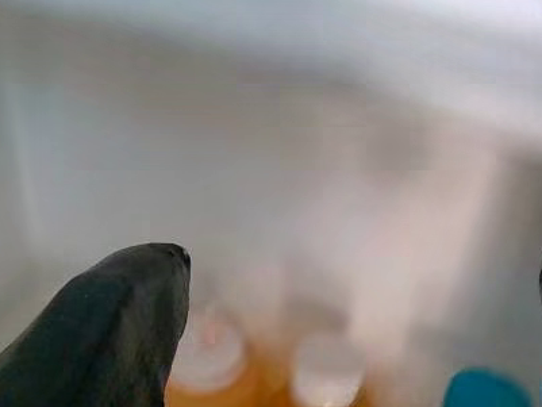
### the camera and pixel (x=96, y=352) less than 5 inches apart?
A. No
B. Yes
B

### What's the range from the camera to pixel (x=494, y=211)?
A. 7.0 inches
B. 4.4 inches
A

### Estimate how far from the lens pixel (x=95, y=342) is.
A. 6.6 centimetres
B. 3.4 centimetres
A

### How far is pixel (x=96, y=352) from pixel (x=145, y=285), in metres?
0.016 metres

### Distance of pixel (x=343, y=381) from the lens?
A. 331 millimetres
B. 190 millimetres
B

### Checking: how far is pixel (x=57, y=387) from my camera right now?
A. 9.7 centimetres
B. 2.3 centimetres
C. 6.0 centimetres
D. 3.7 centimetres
C

